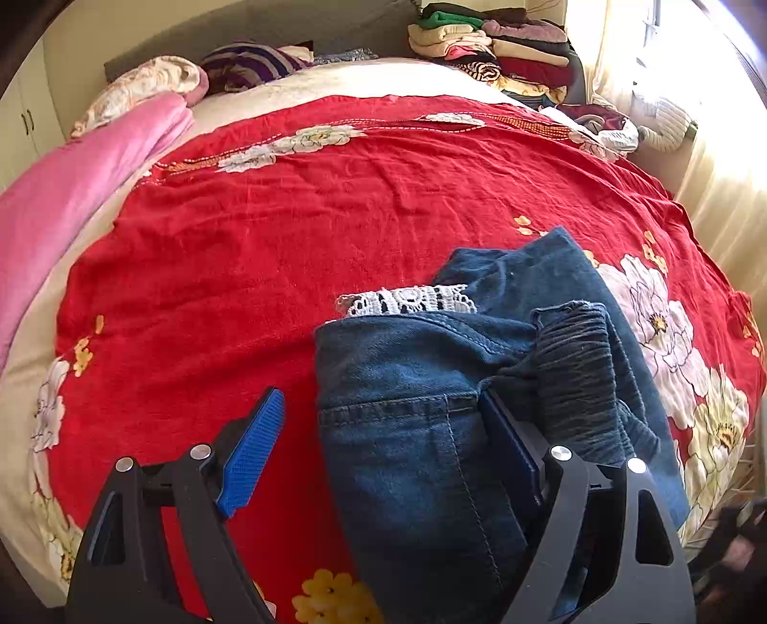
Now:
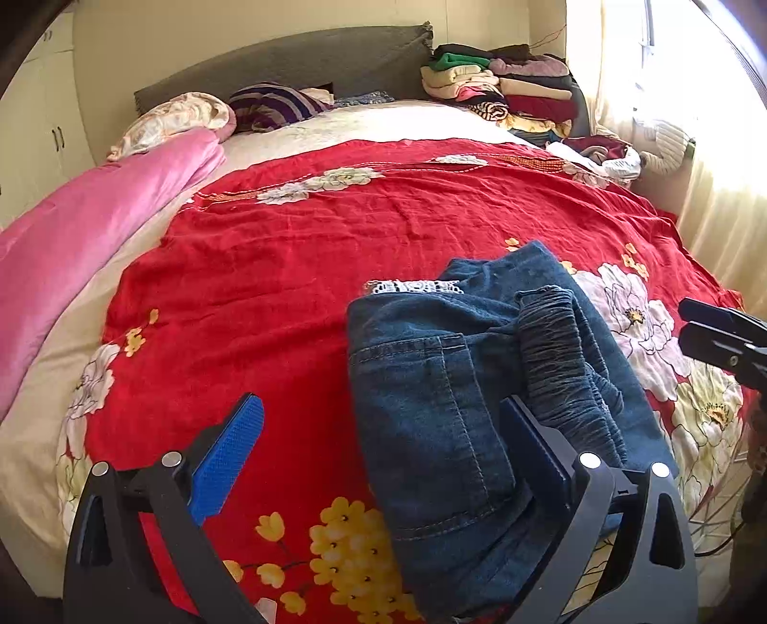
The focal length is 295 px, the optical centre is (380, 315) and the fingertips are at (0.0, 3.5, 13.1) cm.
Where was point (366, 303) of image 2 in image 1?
[342, 331]
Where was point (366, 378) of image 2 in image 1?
[346, 450]
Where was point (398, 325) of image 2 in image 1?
[388, 371]
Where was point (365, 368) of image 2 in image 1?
[343, 436]
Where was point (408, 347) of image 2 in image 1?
[403, 410]
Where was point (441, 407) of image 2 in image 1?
[447, 491]
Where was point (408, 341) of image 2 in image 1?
[404, 401]
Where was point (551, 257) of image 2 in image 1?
[577, 250]
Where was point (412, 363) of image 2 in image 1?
[409, 433]
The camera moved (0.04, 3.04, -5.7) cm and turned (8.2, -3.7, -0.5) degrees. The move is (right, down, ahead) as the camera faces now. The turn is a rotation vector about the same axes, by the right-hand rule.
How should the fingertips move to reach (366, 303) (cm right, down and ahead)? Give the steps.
Match in image 1: (342, 331)
Lens distortion: small
With the camera's turn undone = (342, 331) rotated by (-8.2, 3.7, 0.5) degrees = (360, 373)
Parallax in y = 373 - 303 = 70 px
Pixels from centre = 373 - 315 = 58 px
Depth = (focal length * move down - pixels from centre * move ahead) / parallax = (295 * 3.04 - 58 * (-5.7)) / 70 = (896.8 - (-330.6)) / 70 = 1227.4 / 70 = 17.5 cm
Right of the camera = (x - centre x) * depth / focal length = (366 - 380) * 17.5 / 295 = -0.8 cm
Down from the camera = (y - centre y) * depth / focal length = (303 - 315) * 17.5 / 295 = -0.7 cm
From the fingertips = (right, down, depth) - fingertips = (-0.8, -0.7, 17.5) - (0.0, 3.5, 13.1) = (-0.8, -4.2, 4.4) cm
Would closing now pinch that exact spot? no
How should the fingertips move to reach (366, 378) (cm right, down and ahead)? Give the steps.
Match in image 1: (346, 450)
Lens distortion: small
With the camera's turn undone = (346, 450) rotated by (-8.2, 3.7, 0.5) degrees = (362, 504)
Parallax in y = 504 - 378 = 126 px
Pixels from centre = 504 - 315 = 189 px
Depth = (focal length * move down - pixels from centre * move ahead) / parallax = (295 * 3.04 - 189 * (-5.7)) / 126 = (896.8 - (-1077.3)) / 126 = 1974.1 / 126 = 15.7 cm
Right of the camera = (x - centre x) * depth / focal length = (366 - 380) * 15.7 / 295 = -0.7 cm
Down from the camera = (y - centre y) * depth / focal length = (378 - 315) * 15.7 / 295 = 3.4 cm
From the fingertips = (right, down, depth) - fingertips = (-0.7, 3.4, 15.7) - (0.0, 3.5, 13.1) = (-0.7, -0.1, 2.6) cm
Would closing now pinch that exact spot? no
